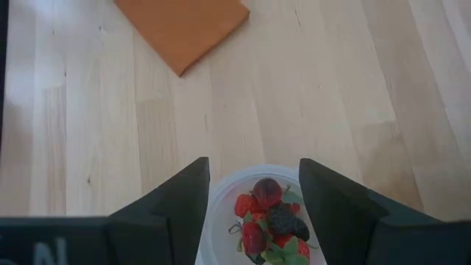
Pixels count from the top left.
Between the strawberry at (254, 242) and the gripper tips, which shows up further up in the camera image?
The gripper tips.
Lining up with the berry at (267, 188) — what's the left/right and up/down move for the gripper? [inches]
right: 0.6 / down: 2.4
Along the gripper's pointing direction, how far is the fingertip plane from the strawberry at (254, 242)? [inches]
1.9
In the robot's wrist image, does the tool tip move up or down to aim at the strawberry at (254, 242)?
down
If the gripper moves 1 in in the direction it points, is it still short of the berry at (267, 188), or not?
Yes.
